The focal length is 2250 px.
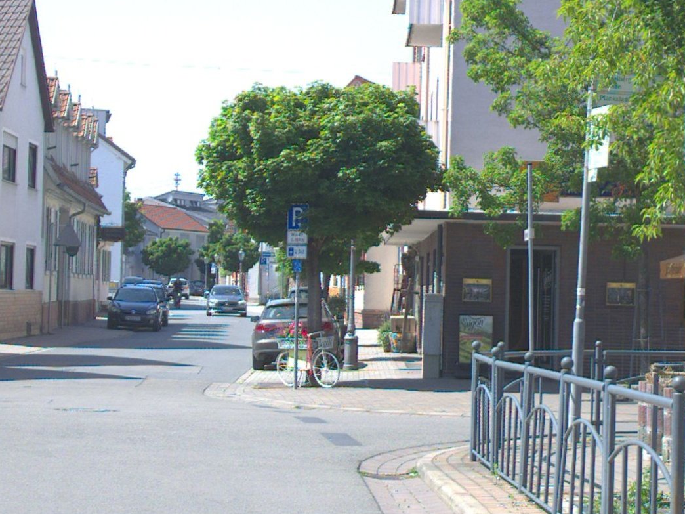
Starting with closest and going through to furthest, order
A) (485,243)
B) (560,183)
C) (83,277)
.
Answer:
1. (560,183)
2. (485,243)
3. (83,277)

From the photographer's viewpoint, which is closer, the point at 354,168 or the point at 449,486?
the point at 449,486

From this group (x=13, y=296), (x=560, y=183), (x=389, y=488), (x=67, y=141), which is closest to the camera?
(x=389, y=488)

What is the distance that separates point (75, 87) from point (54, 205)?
19.9 ft

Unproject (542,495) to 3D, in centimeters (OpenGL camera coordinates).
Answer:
(140, -165, -1568)

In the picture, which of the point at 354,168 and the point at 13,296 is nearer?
the point at 354,168

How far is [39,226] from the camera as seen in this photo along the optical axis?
198 feet

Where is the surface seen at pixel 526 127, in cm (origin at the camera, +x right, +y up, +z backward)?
(323, 225, -3951)

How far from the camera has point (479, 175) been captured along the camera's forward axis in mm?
34378

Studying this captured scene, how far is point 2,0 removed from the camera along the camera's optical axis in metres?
61.0

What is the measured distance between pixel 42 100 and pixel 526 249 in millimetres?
24306

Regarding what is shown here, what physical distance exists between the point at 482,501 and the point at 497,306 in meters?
24.0

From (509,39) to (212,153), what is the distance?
5.99 m

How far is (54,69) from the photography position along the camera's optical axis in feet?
205

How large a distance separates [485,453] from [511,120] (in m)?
18.9

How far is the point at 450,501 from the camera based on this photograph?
16.7m

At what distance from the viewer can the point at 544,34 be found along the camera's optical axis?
1362 inches

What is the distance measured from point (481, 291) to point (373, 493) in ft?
73.4

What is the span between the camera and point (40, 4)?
6027 cm

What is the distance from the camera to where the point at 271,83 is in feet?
124

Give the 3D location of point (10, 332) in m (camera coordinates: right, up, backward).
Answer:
(-8.25, -1.87, -55.73)

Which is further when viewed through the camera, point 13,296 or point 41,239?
point 41,239

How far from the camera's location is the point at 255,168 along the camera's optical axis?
37.2m
